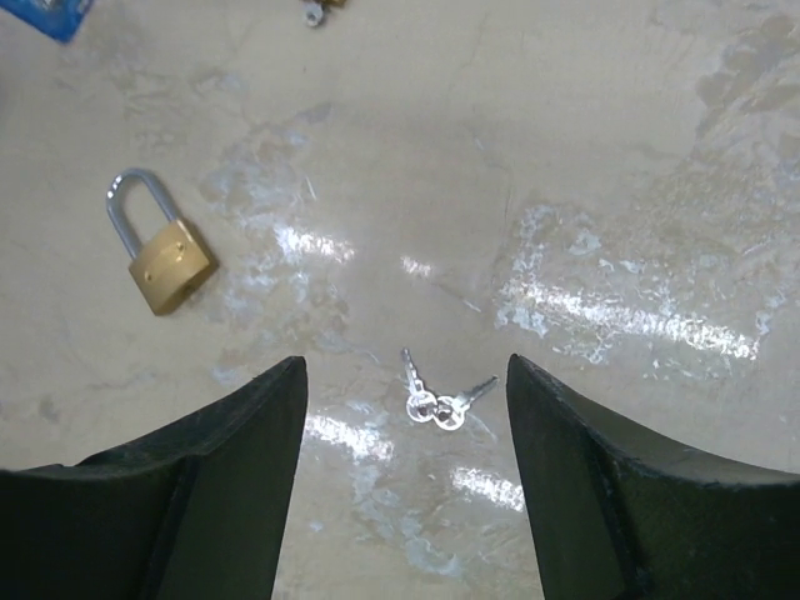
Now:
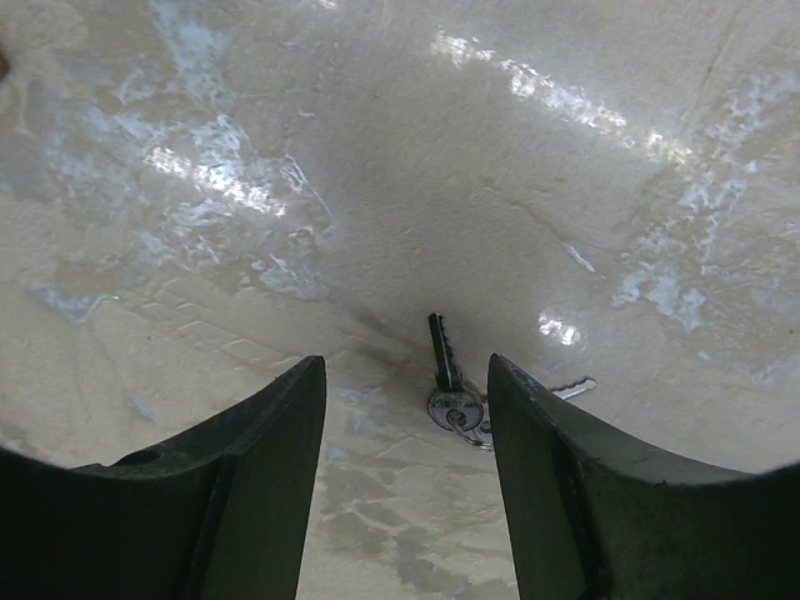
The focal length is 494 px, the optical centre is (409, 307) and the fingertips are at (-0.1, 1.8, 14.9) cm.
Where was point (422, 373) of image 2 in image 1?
[401, 387]
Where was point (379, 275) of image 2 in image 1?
[374, 333]
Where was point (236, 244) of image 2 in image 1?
[305, 328]
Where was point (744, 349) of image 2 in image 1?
[577, 342]
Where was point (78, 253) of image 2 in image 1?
[232, 345]
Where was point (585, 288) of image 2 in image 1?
[479, 321]
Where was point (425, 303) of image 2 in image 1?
[398, 344]
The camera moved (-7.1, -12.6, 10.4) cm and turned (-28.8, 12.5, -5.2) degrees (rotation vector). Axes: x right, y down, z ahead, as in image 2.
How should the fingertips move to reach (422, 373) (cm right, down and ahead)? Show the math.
In image 1: (401, 387)
Lens distortion: small
Without the rotation = (401, 387) rotated by (28.8, -12.5, 5.2) degrees = (290, 122)
Parallax in y = 122 − 373 = -251 px
Pixels from centre = 122 − 307 = -185 px
Depth = (focal length × move down − pixels from centre × move ahead) / parallax = (494 × (-12.6) − (-185) × 10.4) / (-251) = (-6224.4 − (-1924)) / (-251) = -4300.4 / (-251) = 17.1 cm
Right of the camera = (x − centre x) × depth / focal length = (422 − 409) × 17.1 / 494 = 0.5 cm
Down from the camera = (y − centre y) × depth / focal length = (373 − 307) × 17.1 / 494 = 2.3 cm
From the fingertips = (right, down, depth) − fingertips = (0.5, 2.3, 17.1) − (-0.1, 1.8, 14.9) = (0.6, 0.5, 2.2) cm
Between the fingers? no
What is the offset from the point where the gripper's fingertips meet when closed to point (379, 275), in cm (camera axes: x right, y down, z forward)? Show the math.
In image 1: (374, 333)
Lens distortion: small
Without the rotation = (374, 333) rotated by (28.8, -12.5, 5.2) degrees = (259, 53)
Parallax in y = 53 − 275 = -222 px
Pixels from centre = 53 − 307 = -254 px
Depth = (focal length × move down − pixels from centre × move ahead) / parallax = (494 × (-12.6) − (-254) × 10.4) / (-222) = (-6224.4 − (-2641.6)) / (-222) = -3582.8 / (-222) = 16.1 cm
Right of the camera = (x − centre x) × depth / focal length = (379 − 409) × 16.1 / 494 = -1.0 cm
Down from the camera = (y − centre y) × depth / focal length = (275 − 307) × 16.1 / 494 = -1.0 cm
From the fingertips = (right, down, depth) − fingertips = (-1.0, -1.0, 16.1) − (-0.1, 1.8, 14.9) = (-0.9, -2.8, 1.2) cm
Between the fingers? no
